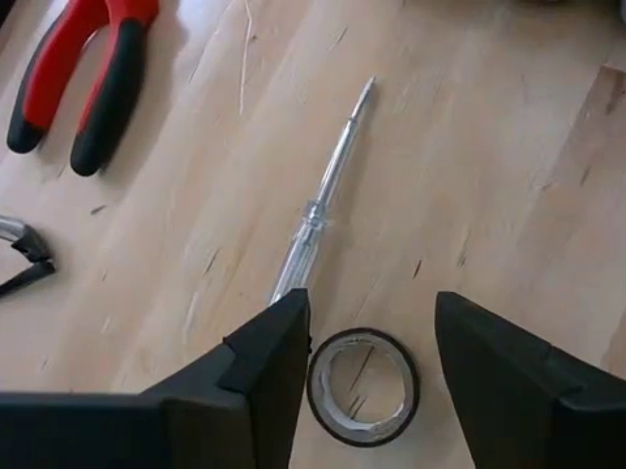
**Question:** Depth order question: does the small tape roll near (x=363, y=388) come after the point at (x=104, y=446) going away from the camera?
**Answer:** yep

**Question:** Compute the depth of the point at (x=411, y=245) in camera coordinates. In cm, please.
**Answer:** I'd estimate 17.4 cm.

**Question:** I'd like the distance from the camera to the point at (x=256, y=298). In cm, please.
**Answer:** About 18.9 cm from the camera.

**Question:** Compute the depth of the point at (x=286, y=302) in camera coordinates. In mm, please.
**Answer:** I'd say 99 mm.

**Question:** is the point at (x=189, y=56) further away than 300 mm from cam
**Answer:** nope

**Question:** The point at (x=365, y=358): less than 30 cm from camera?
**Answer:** yep

